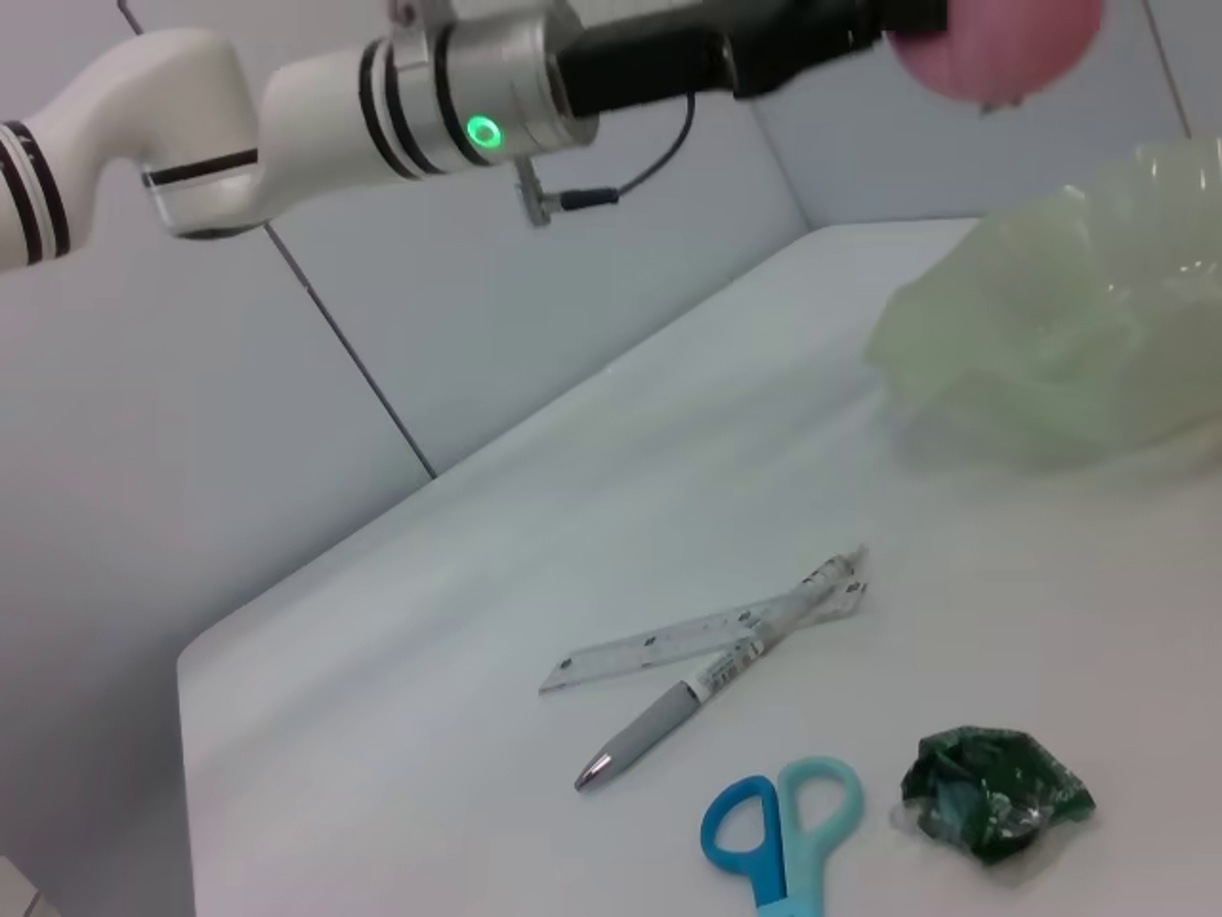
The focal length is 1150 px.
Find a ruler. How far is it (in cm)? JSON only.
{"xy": [707, 635], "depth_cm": 47.4}
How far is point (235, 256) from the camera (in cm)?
78.8
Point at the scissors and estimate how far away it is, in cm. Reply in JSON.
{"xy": [783, 868], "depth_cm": 33.7}
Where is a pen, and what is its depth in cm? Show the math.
Position in the image: (690, 696)
Endpoints: (576, 789), (864, 549)
Size in the image = sqrt((864 - 576)^2 + (789 - 549)^2) = 375 px
True size: about 14.9 cm
Distance = focal length * true size / size in the image = 1150 * 14.9 / 375 = 45.7 cm
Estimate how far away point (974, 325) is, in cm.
53.4
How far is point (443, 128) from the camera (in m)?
0.491
